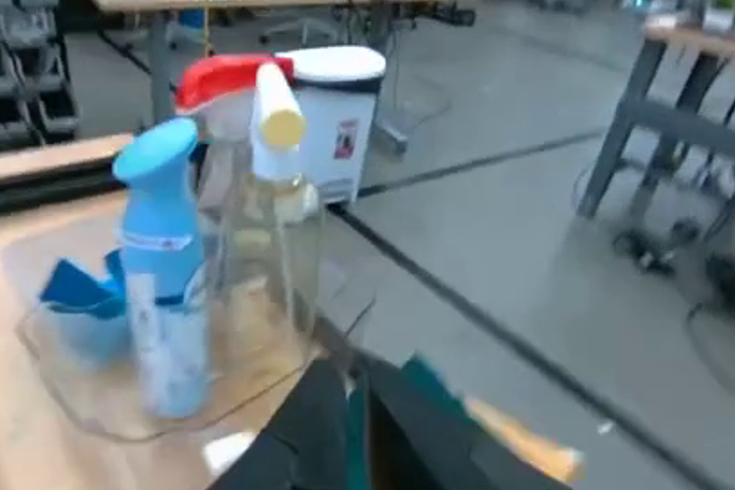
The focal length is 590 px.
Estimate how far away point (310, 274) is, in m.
0.439
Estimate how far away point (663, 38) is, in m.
1.890
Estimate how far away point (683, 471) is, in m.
1.495
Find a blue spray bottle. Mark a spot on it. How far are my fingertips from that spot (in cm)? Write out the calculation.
Where the fingertips would meet: pixel (358, 385), depth ≈ 10.9 cm
Blue spray bottle: pixel (161, 238), depth ≈ 38.9 cm
Forward = object depth - fingertip depth = 38.9 - 10.9 = 28.0 cm
Right of the fingertips ≈ -10.4 cm
Down from the fingertips ≈ -5.0 cm
Total distance = √(forward² + right² + down²) = √(28.0² + (-10.4)² + (-5.0)²) = 30.3 cm
